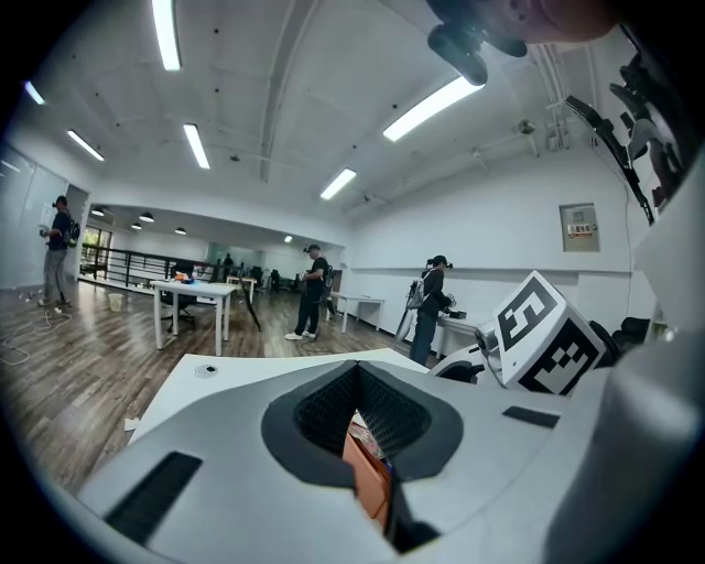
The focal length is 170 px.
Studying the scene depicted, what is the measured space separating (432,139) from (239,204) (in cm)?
408.3

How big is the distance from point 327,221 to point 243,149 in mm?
2643

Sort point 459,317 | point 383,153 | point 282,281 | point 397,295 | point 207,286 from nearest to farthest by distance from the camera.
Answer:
1. point 207,286
2. point 459,317
3. point 383,153
4. point 397,295
5. point 282,281

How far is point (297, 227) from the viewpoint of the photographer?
4042 mm

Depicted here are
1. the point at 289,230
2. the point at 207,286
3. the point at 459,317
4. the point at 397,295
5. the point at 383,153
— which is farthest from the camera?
the point at 289,230

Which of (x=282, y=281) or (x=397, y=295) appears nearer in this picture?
(x=397, y=295)

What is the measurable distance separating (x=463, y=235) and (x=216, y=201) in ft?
16.319

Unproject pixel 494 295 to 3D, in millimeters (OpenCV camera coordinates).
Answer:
(1840, 220, 1826)

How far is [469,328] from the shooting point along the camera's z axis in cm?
160.9

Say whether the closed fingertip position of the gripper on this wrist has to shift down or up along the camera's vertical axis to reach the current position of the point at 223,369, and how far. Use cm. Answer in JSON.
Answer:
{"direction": "down", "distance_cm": 19.2}

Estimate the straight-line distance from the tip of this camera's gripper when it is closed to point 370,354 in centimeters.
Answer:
60.1

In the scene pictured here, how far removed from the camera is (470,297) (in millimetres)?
2093

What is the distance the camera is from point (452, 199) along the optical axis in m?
2.342

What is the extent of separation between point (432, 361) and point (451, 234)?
6.496 feet

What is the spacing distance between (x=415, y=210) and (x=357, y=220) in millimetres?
2022

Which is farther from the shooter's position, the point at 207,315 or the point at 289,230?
the point at 289,230

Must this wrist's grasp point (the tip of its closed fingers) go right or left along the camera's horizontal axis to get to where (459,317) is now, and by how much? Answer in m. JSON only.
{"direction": "right", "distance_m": 1.334}

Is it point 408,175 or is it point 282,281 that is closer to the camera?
point 408,175

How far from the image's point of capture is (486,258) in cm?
190.1

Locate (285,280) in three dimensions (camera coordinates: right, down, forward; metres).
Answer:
(-2.353, 0.040, 5.468)

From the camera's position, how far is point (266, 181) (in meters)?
3.442

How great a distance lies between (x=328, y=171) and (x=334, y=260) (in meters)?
2.725

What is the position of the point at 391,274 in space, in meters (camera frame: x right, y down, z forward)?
(0.782, -0.093, 3.485)

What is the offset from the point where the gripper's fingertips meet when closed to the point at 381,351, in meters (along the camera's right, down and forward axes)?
(0.110, 0.264, 0.578)

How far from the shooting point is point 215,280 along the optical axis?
3.482 metres

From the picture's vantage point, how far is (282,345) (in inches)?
83.95

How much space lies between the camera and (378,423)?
78mm
